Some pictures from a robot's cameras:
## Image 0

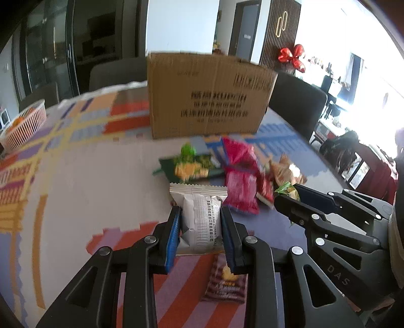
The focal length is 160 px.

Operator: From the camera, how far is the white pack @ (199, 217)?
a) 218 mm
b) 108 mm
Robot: b)
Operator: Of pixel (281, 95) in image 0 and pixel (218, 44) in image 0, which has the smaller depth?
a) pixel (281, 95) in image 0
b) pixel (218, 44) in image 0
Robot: a)
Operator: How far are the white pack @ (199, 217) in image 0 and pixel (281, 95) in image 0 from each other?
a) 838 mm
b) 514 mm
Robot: a)
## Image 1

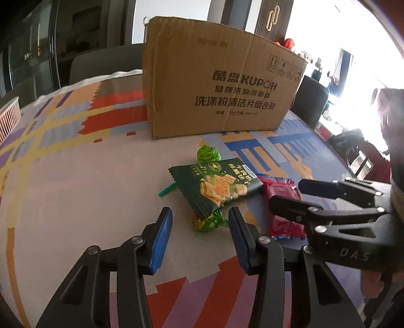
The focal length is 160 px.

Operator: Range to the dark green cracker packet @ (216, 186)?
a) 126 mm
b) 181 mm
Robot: a)
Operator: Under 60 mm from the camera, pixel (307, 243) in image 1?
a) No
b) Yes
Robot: a)
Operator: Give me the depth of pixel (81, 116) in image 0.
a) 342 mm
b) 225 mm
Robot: a)
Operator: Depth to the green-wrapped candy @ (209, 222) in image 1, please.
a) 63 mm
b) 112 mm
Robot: b)
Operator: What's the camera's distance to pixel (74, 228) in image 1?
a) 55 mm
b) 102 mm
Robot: b)
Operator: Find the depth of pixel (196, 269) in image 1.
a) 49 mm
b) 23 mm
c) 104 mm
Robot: c)
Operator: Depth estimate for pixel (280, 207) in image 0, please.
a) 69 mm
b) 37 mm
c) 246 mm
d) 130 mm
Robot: d)
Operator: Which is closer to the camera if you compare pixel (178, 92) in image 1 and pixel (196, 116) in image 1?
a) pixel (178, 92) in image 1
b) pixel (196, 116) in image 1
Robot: a)
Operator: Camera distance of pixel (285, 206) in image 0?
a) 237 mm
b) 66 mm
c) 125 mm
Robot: c)
